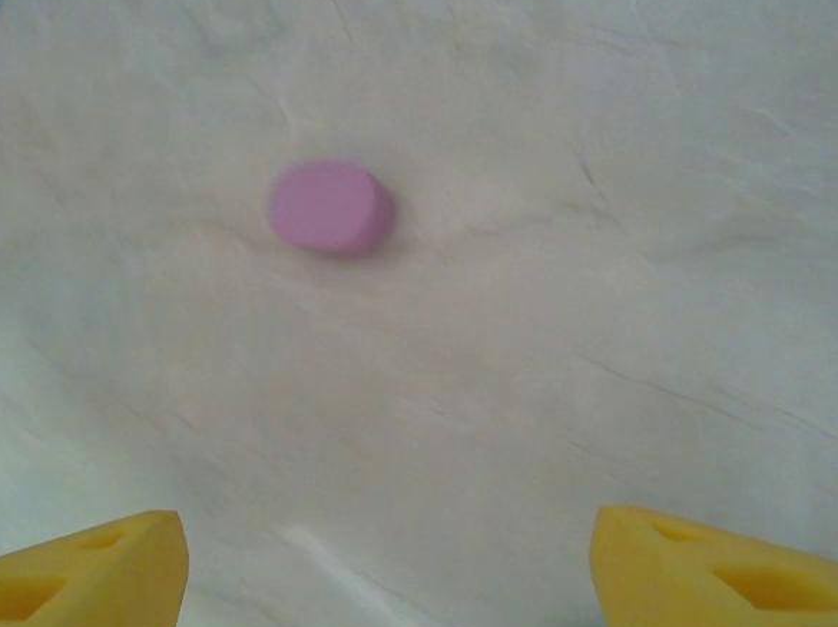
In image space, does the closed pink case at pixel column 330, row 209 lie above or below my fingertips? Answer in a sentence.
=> The closed pink case at pixel column 330, row 209 appears above the fingertips in the image.
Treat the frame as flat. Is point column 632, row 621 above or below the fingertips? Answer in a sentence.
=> Point column 632, row 621 appears below the fingertips in the frame.
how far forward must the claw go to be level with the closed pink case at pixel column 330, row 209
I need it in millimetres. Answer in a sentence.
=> In the gripper's forward direction, the gap from the tips to the closed pink case at pixel column 330, row 209 measures 183 millimetres.
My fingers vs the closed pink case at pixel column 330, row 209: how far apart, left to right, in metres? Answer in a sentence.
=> I need to move sideways to line up with the closed pink case at pixel column 330, row 209, and the move is 0.024 metres to the left.
